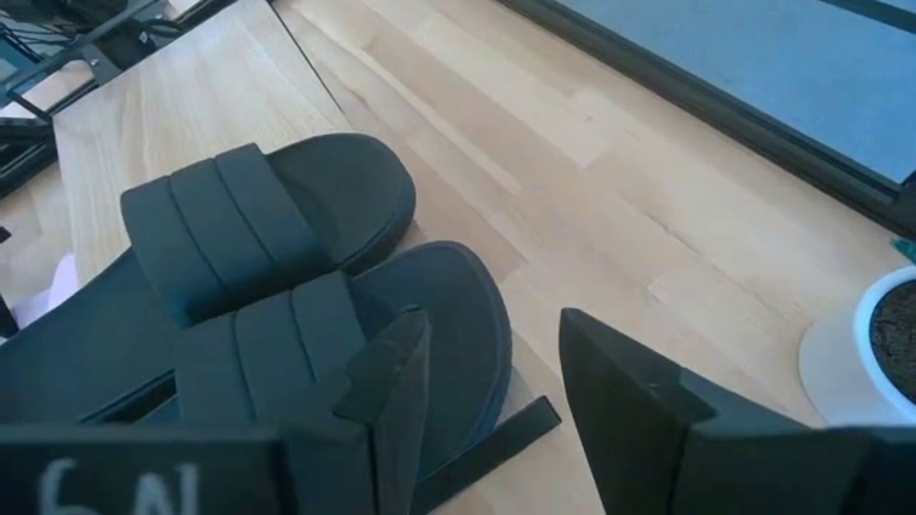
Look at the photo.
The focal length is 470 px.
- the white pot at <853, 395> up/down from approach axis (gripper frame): Down by 11 centimeters.
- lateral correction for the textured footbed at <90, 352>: Left.
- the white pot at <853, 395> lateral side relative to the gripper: Right.
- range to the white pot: 25 centimeters.
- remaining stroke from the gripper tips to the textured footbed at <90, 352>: 11 centimeters.
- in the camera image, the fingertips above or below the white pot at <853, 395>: Above.
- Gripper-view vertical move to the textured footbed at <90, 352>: Down.
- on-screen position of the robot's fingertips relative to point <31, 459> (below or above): Above.
